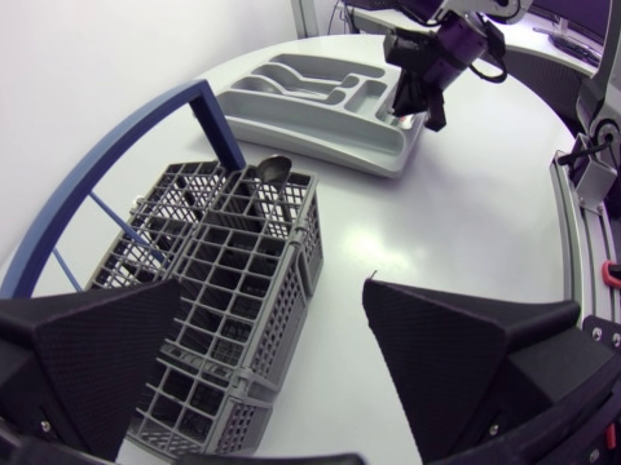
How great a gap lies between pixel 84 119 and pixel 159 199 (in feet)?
1.653

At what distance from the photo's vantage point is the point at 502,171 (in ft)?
1.189

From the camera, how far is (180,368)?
0.461ft

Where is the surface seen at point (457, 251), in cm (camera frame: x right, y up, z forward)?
(16.5, -2.3, 30.0)

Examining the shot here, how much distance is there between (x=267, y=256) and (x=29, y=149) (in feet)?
1.970

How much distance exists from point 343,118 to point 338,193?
0.126 m

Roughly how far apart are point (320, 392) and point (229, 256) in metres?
0.147

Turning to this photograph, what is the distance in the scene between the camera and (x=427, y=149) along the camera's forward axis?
1.324 ft

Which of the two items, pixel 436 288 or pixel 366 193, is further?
pixel 366 193

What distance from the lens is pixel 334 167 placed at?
400 mm

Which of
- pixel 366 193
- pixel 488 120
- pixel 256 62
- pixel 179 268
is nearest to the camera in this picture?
pixel 179 268

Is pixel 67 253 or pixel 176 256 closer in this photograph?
pixel 176 256

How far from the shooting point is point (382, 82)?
46.3 cm

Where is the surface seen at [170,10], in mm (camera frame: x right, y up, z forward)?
(-360, 600, 556)

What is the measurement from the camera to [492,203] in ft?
1.088

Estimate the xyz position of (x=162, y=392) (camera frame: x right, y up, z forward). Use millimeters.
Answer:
(-78, -91, 130)

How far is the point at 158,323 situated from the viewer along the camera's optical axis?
0.082 meters

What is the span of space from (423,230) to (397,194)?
6.1cm

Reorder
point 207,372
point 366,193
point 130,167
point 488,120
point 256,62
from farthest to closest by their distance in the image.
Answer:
point 256,62 > point 130,167 > point 488,120 > point 366,193 > point 207,372

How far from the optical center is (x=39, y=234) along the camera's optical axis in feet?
0.261

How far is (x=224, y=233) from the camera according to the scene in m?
0.200

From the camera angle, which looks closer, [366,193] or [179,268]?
[179,268]

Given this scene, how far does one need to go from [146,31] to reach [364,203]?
0.689m
